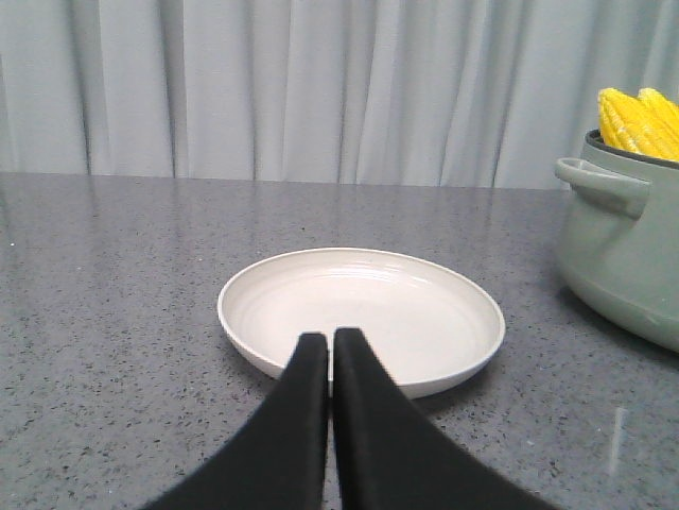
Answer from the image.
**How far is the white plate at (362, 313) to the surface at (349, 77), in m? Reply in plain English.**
Roughly 0.465 meters in a straight line.

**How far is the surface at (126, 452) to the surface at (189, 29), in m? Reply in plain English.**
Roughly 0.590 meters in a straight line.

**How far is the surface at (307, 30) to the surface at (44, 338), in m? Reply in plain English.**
Roughly 0.522 meters in a straight line.

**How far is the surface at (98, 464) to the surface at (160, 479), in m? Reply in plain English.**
Roughly 0.034 meters in a straight line.

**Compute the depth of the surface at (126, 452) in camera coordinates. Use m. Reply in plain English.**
That's 0.268 meters.

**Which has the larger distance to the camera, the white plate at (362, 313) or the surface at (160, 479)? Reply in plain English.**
The white plate at (362, 313) is further.

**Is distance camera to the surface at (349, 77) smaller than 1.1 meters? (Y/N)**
Y

